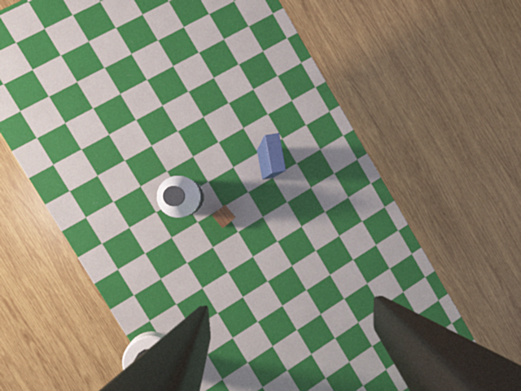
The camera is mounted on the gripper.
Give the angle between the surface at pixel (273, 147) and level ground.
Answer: Approximately 0°.
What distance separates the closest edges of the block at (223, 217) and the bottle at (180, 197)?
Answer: Approximately 2.5 cm.
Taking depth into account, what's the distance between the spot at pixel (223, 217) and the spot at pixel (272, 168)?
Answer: Approximately 14.8 cm.
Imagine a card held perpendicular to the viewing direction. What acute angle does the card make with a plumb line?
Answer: Approximately 84°.
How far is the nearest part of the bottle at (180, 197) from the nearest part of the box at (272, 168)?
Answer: Approximately 11.5 cm.
